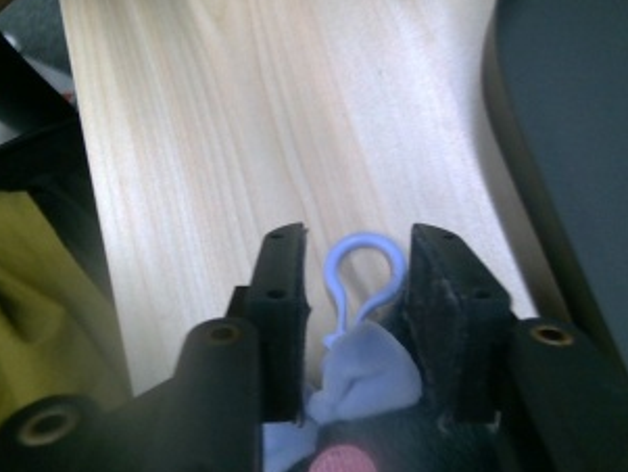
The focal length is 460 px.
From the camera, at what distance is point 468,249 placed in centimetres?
9.1

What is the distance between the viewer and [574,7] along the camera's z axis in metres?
0.16

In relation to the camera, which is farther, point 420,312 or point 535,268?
point 535,268

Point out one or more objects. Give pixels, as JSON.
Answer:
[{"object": "blue-hooked toy", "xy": [359, 354]}]

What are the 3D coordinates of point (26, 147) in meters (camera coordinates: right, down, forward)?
(-0.241, -0.074, 0.379)

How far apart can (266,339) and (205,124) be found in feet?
0.41

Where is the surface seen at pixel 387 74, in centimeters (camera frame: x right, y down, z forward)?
(2.7, -6.0, 16.7)

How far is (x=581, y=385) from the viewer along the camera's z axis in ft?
0.19

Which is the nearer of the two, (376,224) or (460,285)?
(460,285)

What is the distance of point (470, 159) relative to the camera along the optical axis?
0.16m

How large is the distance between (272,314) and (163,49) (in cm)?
15.5

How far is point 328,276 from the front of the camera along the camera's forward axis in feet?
0.52

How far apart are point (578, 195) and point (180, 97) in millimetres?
152

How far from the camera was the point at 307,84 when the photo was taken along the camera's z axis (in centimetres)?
17.3

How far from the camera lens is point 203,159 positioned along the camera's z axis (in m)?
0.18

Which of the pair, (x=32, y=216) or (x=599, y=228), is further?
(x=32, y=216)

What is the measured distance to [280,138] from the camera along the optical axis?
172 mm

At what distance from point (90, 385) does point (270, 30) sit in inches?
7.38
